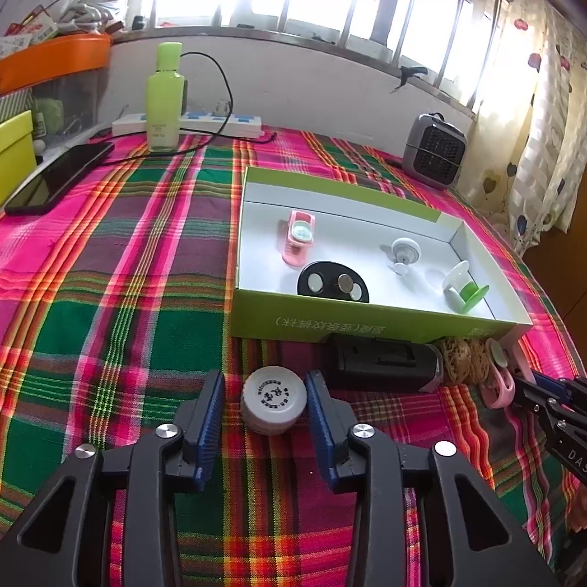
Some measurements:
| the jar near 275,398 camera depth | 4.3 inches |
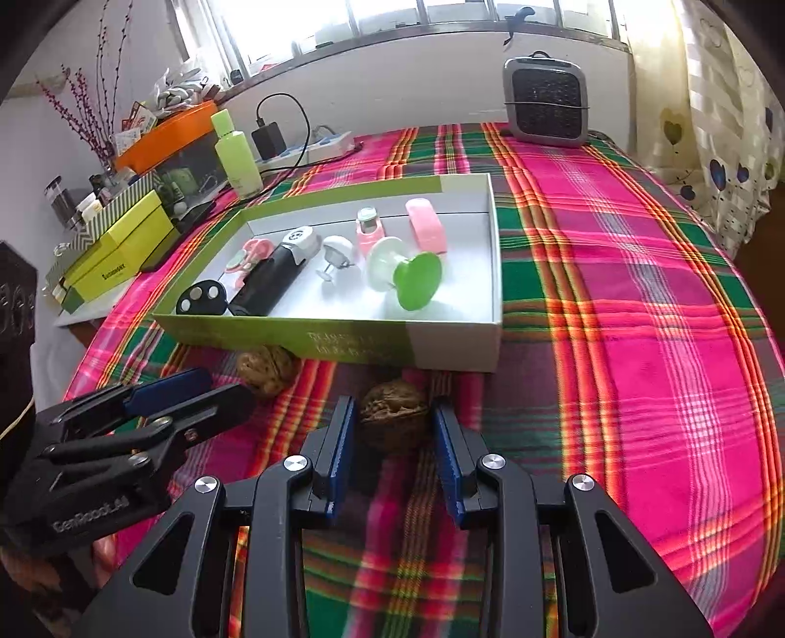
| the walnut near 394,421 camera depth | 4.2 inches |
